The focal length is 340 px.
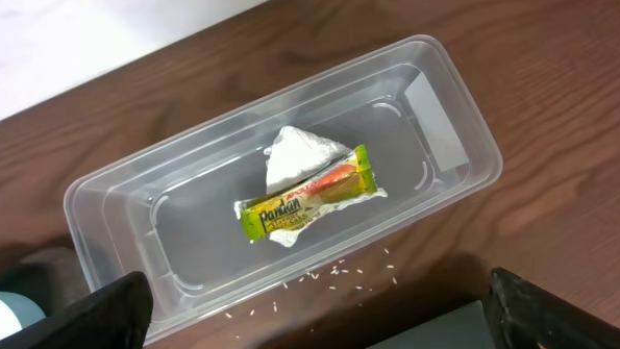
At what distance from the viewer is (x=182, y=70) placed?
1.229 feet

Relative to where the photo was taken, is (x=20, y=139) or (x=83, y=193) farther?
(x=20, y=139)

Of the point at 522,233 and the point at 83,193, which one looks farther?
the point at 522,233

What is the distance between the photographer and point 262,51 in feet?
1.240

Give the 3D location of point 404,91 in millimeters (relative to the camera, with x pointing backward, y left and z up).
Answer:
(-359, -101, 89)

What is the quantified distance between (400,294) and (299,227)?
0.129 m

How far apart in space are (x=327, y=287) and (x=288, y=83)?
0.220 metres

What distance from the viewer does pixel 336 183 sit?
0.315 metres

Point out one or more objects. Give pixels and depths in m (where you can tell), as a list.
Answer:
- wrapper (308,199): 0.311 m
- napkin (303,155): 0.313 m
- clear tub (455,126)

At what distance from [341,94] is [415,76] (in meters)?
0.075

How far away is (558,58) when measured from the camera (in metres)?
0.380

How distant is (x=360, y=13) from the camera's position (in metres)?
0.385

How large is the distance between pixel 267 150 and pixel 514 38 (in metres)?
0.312

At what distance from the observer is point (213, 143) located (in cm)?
32.8

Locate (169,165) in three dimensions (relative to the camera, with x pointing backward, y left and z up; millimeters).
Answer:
(-329, 137, 9)

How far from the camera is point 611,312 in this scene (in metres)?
0.340

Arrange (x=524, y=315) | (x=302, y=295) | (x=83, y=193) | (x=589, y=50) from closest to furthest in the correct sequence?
(x=524, y=315)
(x=83, y=193)
(x=302, y=295)
(x=589, y=50)

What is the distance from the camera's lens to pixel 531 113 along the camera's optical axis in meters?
0.371
